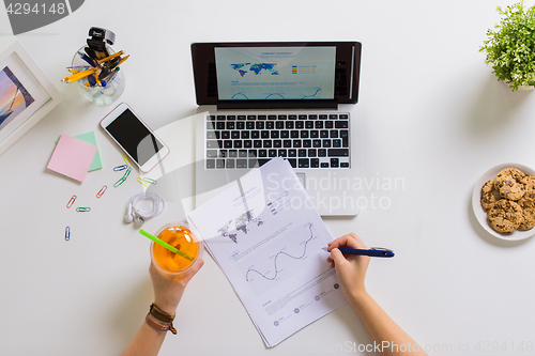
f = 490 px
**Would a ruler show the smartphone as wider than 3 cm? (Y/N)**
Y.

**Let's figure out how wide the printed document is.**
20.8 cm.

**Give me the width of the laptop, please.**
33.0 cm.

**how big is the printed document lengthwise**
30.1 cm.

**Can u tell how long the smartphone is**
13.3 cm.

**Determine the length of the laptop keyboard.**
27.4 cm.

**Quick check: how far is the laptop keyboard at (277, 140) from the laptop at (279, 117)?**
4.7 cm.

